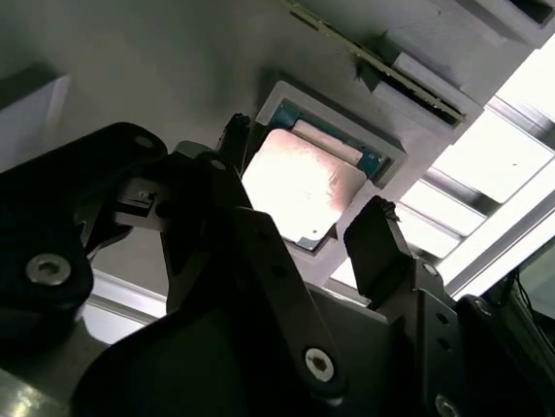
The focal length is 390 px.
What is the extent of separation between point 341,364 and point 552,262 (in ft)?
4.363

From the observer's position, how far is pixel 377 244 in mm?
133

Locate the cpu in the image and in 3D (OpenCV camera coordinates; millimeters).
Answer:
(303,181), at (10, -10, 148)

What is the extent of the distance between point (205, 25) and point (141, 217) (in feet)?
0.240

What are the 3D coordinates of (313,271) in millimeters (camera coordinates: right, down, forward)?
(18, 32, 195)

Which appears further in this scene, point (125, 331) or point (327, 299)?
point (125, 331)

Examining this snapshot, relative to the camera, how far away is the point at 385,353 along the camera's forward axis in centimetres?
8.1

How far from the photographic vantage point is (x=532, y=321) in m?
0.990

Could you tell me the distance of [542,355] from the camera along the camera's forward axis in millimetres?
948

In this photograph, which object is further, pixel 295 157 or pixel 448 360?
pixel 295 157

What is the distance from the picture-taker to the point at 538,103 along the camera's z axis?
0.152 metres

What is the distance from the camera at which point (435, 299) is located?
10.1cm

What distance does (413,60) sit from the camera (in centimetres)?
11.6

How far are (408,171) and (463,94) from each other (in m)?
0.046

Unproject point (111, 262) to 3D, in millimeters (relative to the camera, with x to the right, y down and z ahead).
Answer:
(-84, 28, 195)

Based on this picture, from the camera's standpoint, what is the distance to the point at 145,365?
5.8cm

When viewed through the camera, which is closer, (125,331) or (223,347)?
(223,347)

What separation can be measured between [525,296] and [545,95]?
1.074 metres
